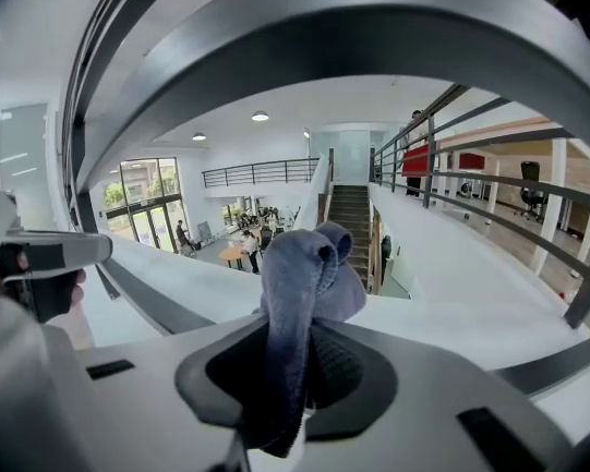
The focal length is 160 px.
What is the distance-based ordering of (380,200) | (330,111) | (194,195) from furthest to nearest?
(194,195), (330,111), (380,200)

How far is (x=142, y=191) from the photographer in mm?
5088

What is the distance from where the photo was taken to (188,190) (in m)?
6.884

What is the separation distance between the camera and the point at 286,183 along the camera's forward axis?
6.390m

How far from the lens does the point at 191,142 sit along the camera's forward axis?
6152 millimetres

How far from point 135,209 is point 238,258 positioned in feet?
15.993

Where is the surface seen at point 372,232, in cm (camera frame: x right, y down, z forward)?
(206.7, -8.7, 419.4)

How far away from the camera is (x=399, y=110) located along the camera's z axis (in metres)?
4.166

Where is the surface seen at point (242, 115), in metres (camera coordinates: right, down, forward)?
(-2.098, -4.980, 5.672)

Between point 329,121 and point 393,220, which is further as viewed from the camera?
point 329,121

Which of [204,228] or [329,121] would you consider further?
[204,228]

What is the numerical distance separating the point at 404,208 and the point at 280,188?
537.5 centimetres

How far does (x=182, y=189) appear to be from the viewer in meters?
6.648

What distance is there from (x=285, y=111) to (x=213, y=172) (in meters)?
4.492

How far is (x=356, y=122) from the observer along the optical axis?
483.1 cm

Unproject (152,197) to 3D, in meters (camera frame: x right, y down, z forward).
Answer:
(-6.040, -1.635, 5.524)

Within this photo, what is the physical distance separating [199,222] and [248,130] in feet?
16.598

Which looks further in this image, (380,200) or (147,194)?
(147,194)

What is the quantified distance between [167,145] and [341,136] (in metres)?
7.301

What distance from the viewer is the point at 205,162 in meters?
7.402

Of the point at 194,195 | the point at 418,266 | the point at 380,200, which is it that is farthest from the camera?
the point at 194,195

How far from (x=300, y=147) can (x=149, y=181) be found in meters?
6.430

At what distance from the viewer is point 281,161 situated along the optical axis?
20.161ft
